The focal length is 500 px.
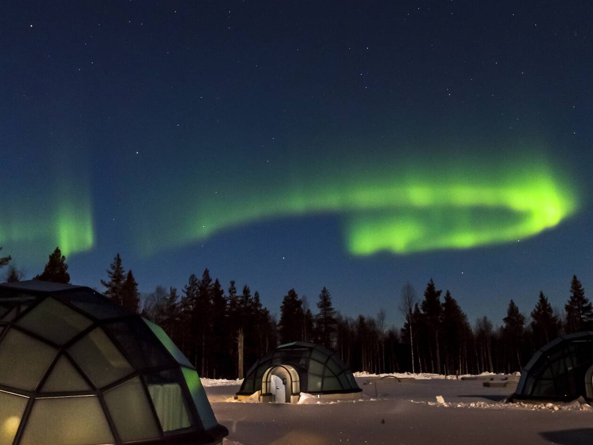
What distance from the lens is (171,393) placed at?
27.6 feet

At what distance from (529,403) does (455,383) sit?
23762 mm

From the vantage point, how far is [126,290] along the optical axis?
64130 millimetres

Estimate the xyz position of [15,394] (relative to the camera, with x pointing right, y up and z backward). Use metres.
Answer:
(-4.00, -2.45, -6.79)

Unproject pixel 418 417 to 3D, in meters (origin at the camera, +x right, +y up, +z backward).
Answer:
(4.43, -7.17, -18.47)

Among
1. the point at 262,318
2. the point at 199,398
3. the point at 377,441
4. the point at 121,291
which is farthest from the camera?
the point at 262,318

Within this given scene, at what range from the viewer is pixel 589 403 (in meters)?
21.2

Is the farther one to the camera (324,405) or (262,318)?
(262,318)

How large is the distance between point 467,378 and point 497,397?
1028 inches

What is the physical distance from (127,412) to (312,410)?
15451 mm

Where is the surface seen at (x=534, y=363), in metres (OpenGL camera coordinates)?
(10.95, -6.58, -23.72)

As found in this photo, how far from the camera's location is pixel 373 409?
71.1ft

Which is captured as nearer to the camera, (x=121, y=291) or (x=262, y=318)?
(x=121, y=291)

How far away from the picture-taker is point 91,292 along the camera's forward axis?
375 inches

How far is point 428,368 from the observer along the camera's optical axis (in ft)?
263

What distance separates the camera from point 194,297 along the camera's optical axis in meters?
72.3

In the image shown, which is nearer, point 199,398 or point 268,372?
point 199,398

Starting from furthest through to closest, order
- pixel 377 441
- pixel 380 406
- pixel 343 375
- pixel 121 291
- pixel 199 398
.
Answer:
pixel 121 291
pixel 343 375
pixel 380 406
pixel 377 441
pixel 199 398

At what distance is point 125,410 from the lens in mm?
7450

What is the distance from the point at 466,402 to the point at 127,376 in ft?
72.6

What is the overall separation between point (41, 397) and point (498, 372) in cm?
8199

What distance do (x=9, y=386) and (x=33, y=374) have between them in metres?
0.35

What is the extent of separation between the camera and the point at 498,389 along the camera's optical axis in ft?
118
